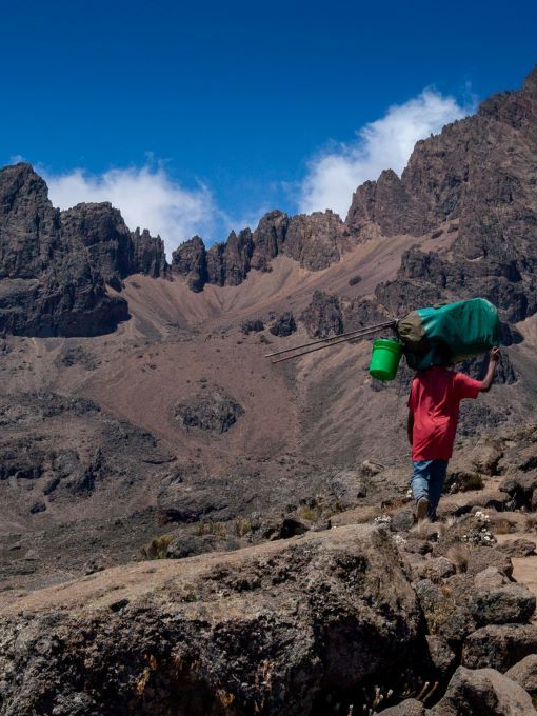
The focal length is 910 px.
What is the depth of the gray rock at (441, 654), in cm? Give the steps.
Edges: (426, 637), (450, 670)
Real size ≈ 24.8 cm
Size in pixels = √((450 − 426)² + (670 − 637)²) = 41 px
Distance from the camera = focal length × real size / size in pixels = 910 × 24.8 / 41 = 550.4 cm
